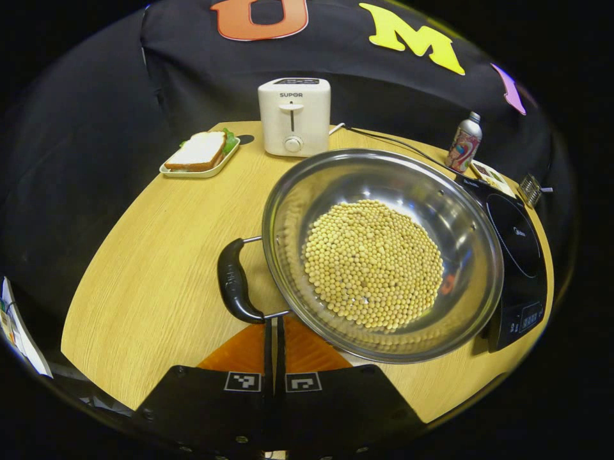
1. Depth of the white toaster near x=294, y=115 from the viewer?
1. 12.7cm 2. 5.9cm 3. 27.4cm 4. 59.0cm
3.
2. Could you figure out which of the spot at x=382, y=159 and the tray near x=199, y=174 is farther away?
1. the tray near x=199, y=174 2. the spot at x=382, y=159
1.
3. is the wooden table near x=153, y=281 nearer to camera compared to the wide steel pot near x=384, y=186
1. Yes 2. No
1.
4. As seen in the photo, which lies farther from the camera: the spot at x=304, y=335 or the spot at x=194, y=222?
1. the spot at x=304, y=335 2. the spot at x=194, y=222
2.
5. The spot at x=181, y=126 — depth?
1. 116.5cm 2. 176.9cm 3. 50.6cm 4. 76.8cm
3.
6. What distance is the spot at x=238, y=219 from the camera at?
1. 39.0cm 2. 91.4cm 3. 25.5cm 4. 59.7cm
3.
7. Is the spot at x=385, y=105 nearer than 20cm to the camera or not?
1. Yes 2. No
2.
